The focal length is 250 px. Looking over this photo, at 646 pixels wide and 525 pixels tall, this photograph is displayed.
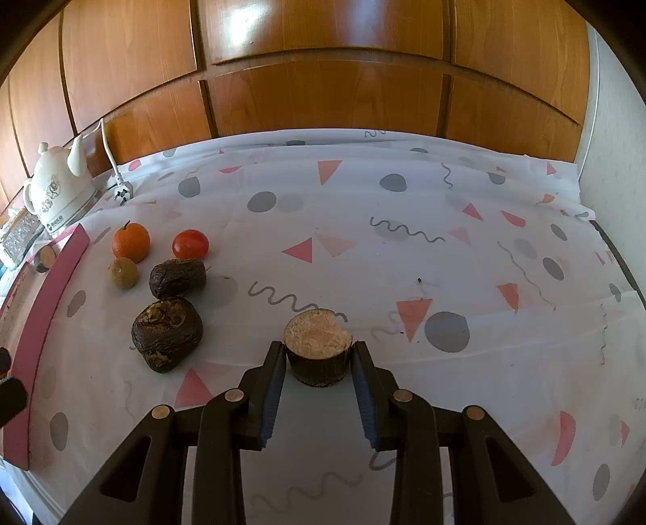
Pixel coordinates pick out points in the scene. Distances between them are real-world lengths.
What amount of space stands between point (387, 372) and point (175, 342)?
106 mm

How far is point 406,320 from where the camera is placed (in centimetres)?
13.9

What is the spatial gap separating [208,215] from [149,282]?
0.110 meters

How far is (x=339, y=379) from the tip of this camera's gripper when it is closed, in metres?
0.021

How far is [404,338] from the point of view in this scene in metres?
0.131

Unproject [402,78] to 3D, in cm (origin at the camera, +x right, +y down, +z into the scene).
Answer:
(12.8, -30.4, 26.3)

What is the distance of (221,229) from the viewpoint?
209 millimetres

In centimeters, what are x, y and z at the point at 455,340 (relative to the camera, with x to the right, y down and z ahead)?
(8.1, 3.4, 12.7)

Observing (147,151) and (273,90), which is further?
(147,151)

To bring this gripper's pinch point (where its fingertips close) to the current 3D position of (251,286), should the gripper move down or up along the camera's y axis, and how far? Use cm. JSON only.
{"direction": "up", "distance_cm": 3.3}

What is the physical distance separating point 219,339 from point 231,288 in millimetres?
40

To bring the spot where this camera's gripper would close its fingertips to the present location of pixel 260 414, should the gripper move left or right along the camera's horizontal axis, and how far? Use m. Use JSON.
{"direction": "left", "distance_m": 0.019}

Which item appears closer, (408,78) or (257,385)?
(257,385)

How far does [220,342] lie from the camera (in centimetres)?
13.4

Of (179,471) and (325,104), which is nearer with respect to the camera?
(179,471)

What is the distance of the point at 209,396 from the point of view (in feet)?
0.362

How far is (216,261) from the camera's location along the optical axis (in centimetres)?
18.1

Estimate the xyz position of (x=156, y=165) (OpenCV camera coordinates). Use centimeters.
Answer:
(-28.4, -20.5, 33.5)

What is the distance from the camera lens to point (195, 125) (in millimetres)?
326

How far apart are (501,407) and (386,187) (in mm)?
220

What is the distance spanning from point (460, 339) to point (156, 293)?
0.190 meters

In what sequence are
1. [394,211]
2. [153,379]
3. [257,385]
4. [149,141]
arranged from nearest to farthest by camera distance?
[257,385] → [153,379] → [394,211] → [149,141]

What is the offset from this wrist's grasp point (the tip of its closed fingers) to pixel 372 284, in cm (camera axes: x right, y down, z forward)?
(3.5, -3.4, 3.0)

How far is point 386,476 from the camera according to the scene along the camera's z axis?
0.269 feet

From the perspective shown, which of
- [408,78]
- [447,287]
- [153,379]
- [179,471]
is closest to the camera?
[179,471]

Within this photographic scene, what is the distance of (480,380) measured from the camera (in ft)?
0.353

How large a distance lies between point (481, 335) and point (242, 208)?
22.7 cm
